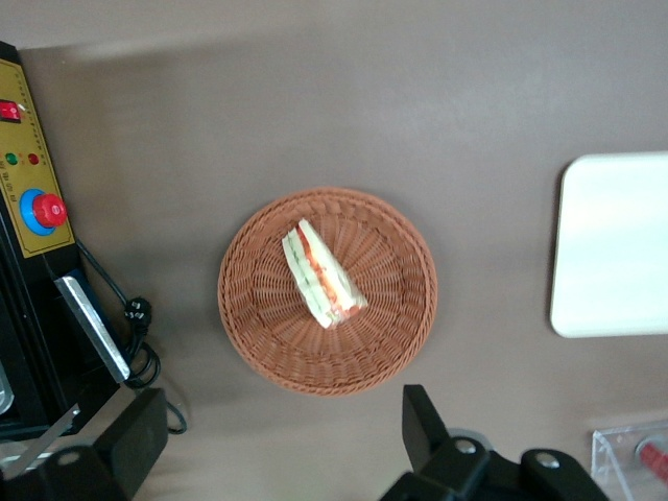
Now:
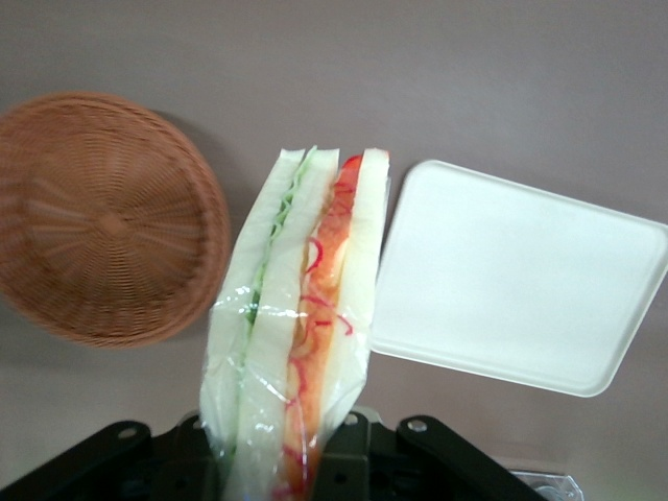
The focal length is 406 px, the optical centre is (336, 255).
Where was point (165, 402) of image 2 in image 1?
[393, 430]
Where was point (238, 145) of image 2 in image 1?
[414, 195]
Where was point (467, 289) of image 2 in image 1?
[639, 259]
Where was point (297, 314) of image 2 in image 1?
out of view
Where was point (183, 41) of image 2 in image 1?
[353, 126]
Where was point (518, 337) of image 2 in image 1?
out of view
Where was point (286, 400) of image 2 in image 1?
out of view
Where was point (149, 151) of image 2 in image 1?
[347, 222]
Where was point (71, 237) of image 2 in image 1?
[295, 310]
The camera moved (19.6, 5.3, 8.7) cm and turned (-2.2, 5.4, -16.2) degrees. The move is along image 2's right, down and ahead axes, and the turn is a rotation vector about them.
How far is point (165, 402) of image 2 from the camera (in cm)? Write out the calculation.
Same point in image 1: (393, 430)
Lens distortion: small
Corrected for the turn = (393, 430) rotated by (2.2, -5.4, 16.2) degrees = (306, 415)
Parallax in x = 306 − 165 = 141 px
Pixels from centre = 306 − 336 = -30 px
Depth = (focal length × move right − pixels from centre × move ahead) ÷ parallax = (406 × 19.6 − (-30) × 8.7) ÷ 141 = (7957.6 − (-261)) ÷ 141 = 8218.6 ÷ 141 = 58.3 cm
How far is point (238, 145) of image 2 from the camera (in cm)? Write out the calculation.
Same point in image 1: (414, 195)
Lens distortion: small
Corrected for the turn = (414, 195) rotated by (2.2, -5.4, 16.2) degrees = (391, 199)
Parallax in x = 391 − 238 = 153 px
Pixels from centre = 391 − 336 = 55 px
Depth = (focal length × move right − pixels from centre × move ahead) ÷ parallax = (406 × 19.6 − 55 × 8.7) ÷ 153 = (7957.6 − 478.5) ÷ 153 = 7479.1 ÷ 153 = 48.9 cm
